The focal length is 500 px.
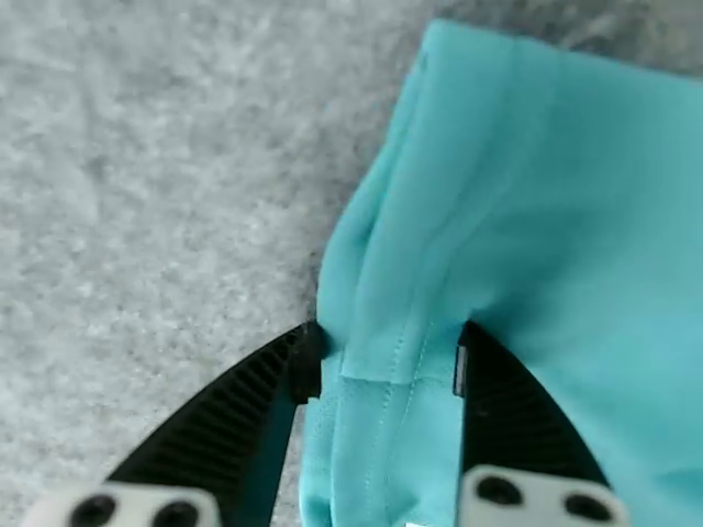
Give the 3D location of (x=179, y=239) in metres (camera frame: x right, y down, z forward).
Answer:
(-0.033, -0.004, 0.104)

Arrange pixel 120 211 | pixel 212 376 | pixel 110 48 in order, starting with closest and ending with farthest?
pixel 110 48
pixel 120 211
pixel 212 376

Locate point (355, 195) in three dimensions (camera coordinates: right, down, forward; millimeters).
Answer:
(3, -12, 98)

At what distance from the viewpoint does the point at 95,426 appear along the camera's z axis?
14.7cm

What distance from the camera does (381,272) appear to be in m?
0.11

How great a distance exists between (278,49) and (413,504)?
13.0 centimetres

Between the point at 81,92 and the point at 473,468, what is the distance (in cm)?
8.8

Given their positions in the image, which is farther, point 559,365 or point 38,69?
point 559,365

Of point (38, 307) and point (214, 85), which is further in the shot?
point (38, 307)

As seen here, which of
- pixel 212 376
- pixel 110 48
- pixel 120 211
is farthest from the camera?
pixel 212 376

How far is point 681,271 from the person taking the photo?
10.1cm

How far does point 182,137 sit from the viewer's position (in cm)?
8.9

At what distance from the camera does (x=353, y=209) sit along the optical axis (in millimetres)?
100

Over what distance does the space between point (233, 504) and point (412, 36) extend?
7.8 cm

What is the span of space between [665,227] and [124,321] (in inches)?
4.64

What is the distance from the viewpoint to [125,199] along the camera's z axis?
98 millimetres

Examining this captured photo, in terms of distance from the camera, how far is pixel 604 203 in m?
0.10

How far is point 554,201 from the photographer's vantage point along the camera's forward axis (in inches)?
3.88

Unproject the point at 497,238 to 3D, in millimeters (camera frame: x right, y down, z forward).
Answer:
(32, -4, 104)

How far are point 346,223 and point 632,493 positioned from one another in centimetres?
11.1

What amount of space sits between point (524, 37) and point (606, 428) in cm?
9.9

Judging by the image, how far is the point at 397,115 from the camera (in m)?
0.09

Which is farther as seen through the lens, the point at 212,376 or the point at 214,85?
the point at 212,376
